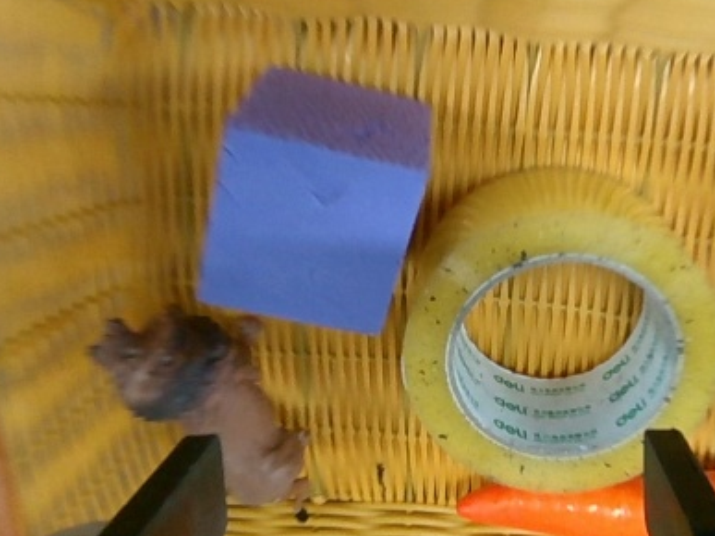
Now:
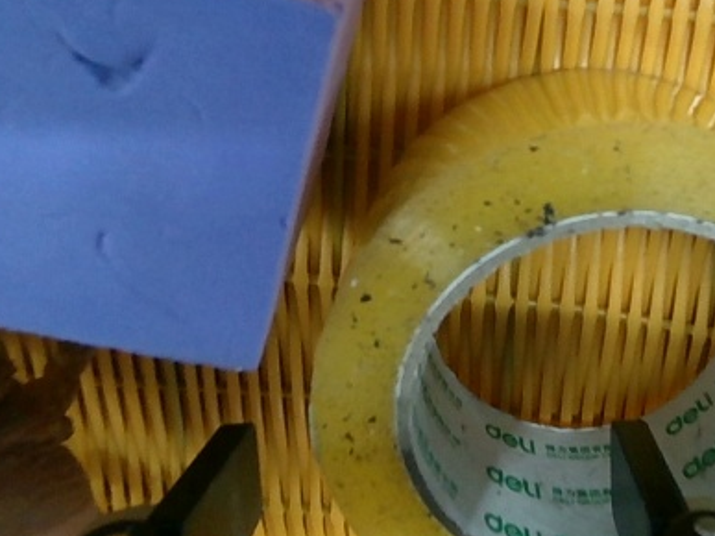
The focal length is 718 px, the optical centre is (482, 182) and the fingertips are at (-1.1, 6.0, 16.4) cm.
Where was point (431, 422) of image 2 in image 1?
[464, 369]
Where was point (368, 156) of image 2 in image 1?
[424, 217]
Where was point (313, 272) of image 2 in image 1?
[404, 286]
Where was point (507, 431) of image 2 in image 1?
[506, 379]
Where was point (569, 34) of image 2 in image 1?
[539, 148]
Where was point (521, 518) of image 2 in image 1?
[514, 423]
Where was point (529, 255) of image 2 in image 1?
[518, 273]
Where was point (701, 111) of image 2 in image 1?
[614, 193]
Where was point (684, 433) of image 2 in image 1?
[612, 378]
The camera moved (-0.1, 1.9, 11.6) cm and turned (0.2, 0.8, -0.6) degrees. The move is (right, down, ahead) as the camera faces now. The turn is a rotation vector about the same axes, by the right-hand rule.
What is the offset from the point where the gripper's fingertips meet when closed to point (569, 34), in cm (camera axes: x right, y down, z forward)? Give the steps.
In image 1: (539, 148)
Lens distortion: small
Without the rotation = (539, 148) rotated by (-0.2, -0.8, 0.6) degrees = (529, 151)
Disparity in y = 151 − 34 = 117 px
Pixels from centre = 151 − 182 = -31 px
Depth = (focal length × move down − pixels from centre × move ahead) ÷ disparity = (718 × 1.9 − (-31) × 11.6) ÷ 117 = (1364.2 − (-359.6)) ÷ 117 = 1723.8 ÷ 117 = 14.7 cm
Right of the camera = (x − centre x) × depth ÷ focal length = (569 − 482) × 14.7 ÷ 718 = 1.8 cm
Down from the camera = (y − centre y) × depth ÷ focal length = (34 − 182) × 14.7 ÷ 718 = -3.0 cm
Offset = (right, down, depth) − fingertips = (1.8, -3.0, 14.7) − (-1.1, 6.0, 16.4) = (2.9, -9.0, -1.7) cm
If I closed now, would that point be between the fingertips? no
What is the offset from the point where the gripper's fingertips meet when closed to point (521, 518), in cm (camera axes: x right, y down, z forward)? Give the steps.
In image 1: (514, 423)
Lens distortion: small
Without the rotation = (514, 423) rotated by (-0.2, -0.8, 0.6) degrees = (501, 426)
Disparity in y = 426 − 518 = -92 px
Pixels from centre = 426 − 182 = 244 px
Depth = (focal length × move down − pixels from centre × move ahead) ÷ disparity = (718 × 1.9 − 244 × 11.6) ÷ (-92) = (1364.2 − 2830.4) ÷ (-92) = -1466.2 ÷ (-92) = 15.9 cm
Right of the camera = (x − centre x) × depth ÷ focal length = (521 − 482) × 15.9 ÷ 718 = 0.9 cm
Down from the camera = (y − centre y) × depth ÷ focal length = (518 − 182) × 15.9 ÷ 718 = 7.4 cm
Offset = (right, down, depth) − fingertips = (0.9, 7.4, 15.9) − (-1.1, 6.0, 16.4) = (2.0, 1.4, -0.5) cm
If I closed now, would that point be between the fingertips? maybe
